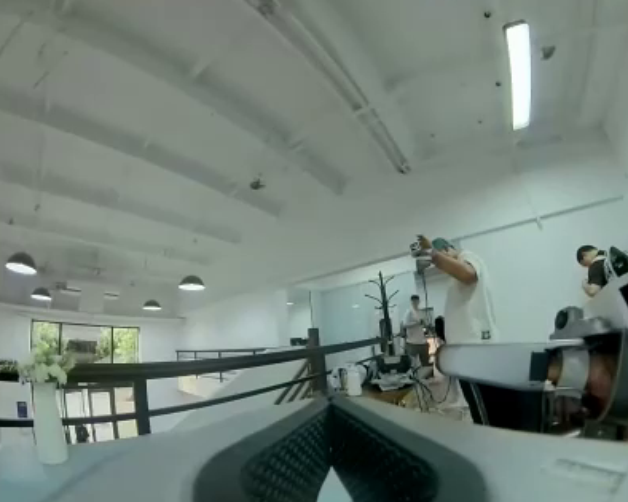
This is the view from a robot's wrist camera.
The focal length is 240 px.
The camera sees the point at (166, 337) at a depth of 6.3 m.
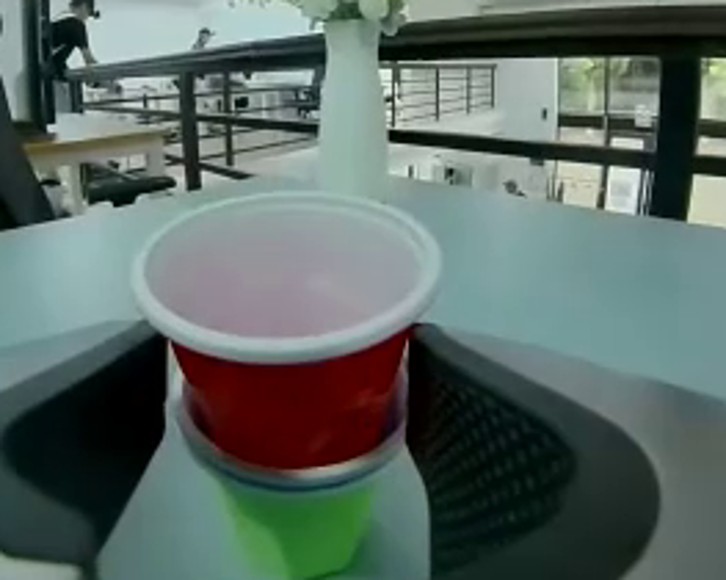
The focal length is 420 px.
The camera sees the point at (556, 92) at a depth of 6.8 m.
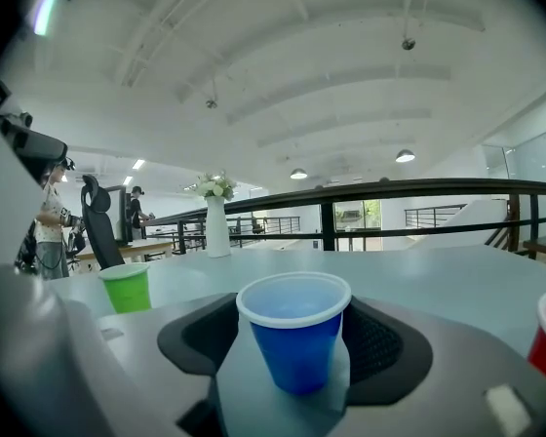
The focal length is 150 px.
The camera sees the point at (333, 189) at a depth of 0.7 m.
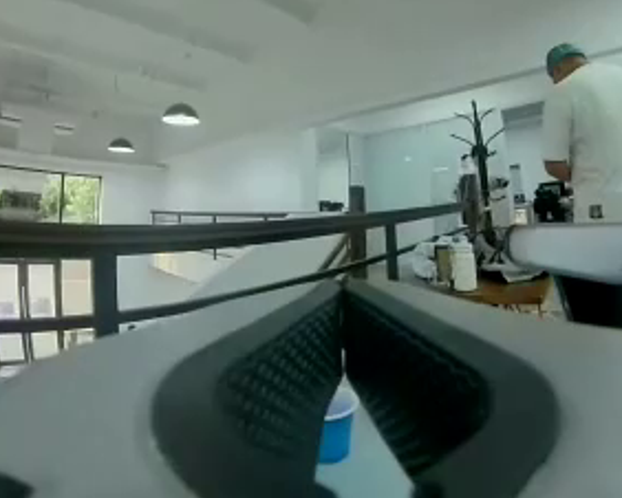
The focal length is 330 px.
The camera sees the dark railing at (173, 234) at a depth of 0.9 m.
